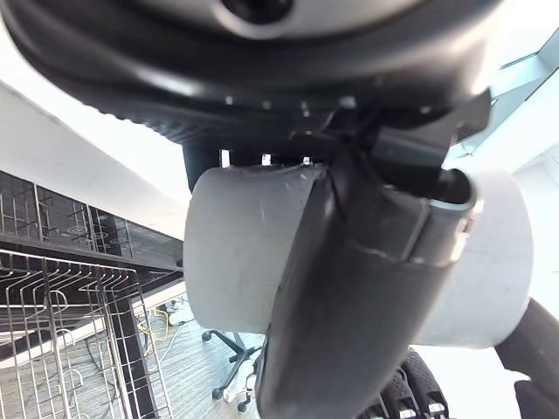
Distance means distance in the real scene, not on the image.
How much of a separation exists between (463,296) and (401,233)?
0.05 metres

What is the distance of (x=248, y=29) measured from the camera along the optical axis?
4.3cm

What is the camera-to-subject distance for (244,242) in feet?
0.28

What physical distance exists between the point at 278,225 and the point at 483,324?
2.89 inches

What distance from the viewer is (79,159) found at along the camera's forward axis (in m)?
0.14

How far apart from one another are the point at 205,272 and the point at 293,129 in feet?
0.17

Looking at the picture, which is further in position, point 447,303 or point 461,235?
point 447,303

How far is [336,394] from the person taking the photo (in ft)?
0.21

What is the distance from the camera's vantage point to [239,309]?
3.38 inches

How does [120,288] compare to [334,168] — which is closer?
[334,168]

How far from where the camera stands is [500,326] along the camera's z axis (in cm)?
8.5

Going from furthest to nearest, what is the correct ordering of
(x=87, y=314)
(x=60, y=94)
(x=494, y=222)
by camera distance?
(x=87, y=314), (x=60, y=94), (x=494, y=222)

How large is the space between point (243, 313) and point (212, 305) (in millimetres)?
10

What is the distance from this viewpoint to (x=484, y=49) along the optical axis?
0.149ft

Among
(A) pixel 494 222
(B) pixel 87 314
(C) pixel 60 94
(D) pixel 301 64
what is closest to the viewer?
(D) pixel 301 64

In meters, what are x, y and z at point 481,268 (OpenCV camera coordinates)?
(0.058, 0.015, 0.080)

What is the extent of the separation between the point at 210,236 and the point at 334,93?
0.06 m

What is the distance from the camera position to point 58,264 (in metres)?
0.37

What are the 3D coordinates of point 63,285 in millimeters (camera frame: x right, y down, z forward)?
(-360, 105, 418)

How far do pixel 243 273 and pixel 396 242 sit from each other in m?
0.05

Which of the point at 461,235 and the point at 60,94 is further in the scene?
the point at 60,94

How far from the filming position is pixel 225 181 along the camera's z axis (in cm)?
9.0

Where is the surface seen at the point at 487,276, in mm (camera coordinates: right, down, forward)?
(60, 17, 81)
